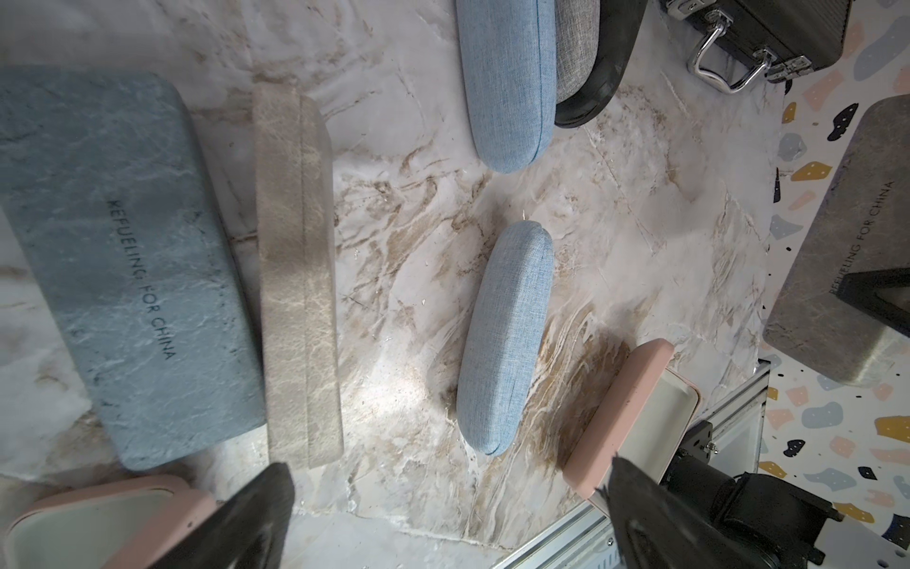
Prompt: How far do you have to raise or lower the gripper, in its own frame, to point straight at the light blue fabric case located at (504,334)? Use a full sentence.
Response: In the tool frame, the vertical correction needed to align with the light blue fabric case located at (504,334) is 0.030 m down.

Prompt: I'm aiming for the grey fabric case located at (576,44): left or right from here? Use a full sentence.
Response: To reach the grey fabric case located at (576,44), the hand has to go right.

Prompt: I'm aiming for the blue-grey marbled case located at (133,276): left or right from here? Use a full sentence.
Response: To reach the blue-grey marbled case located at (133,276), the hand has to go left.

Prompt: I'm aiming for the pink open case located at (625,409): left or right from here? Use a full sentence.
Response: To reach the pink open case located at (625,409), the hand has to go right.

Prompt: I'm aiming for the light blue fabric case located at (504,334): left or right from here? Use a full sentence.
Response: To reach the light blue fabric case located at (504,334), the hand has to go right.

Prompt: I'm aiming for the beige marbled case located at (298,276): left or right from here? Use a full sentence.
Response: To reach the beige marbled case located at (298,276), the hand has to go left.

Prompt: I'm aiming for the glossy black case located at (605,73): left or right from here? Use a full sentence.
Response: To reach the glossy black case located at (605,73), the hand has to go right.

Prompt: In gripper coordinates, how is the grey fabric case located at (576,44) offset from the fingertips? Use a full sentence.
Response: In the gripper frame, the offset from the fingertips to the grey fabric case located at (576,44) is 0.078 m right, 0.128 m up and 0.175 m forward.

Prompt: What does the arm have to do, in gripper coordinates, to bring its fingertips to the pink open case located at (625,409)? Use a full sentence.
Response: In the tool frame, the offset from the fingertips to the pink open case located at (625,409) is 0.161 m right, 0.130 m down and 0.153 m forward.

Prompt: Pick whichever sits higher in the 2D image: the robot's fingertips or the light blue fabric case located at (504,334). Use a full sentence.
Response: The light blue fabric case located at (504,334) is higher in the 2D image.

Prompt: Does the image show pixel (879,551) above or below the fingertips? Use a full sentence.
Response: Pixel (879,551) appears below the fingertips in the image.

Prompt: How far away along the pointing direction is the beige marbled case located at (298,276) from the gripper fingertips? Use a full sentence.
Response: Looking down the gripper's axis, the fingertips are behind the beige marbled case located at (298,276) by 0.064 m.

